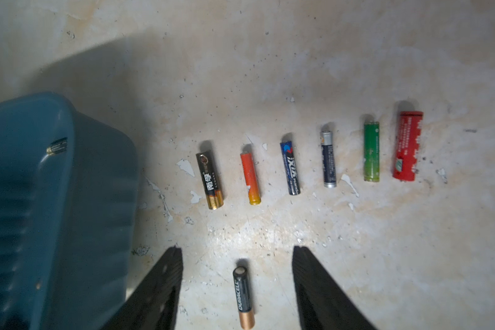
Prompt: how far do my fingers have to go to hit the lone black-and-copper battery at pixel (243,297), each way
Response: 0.009 metres right, 0.112 metres down and 0.047 metres forward in the hand's frame.

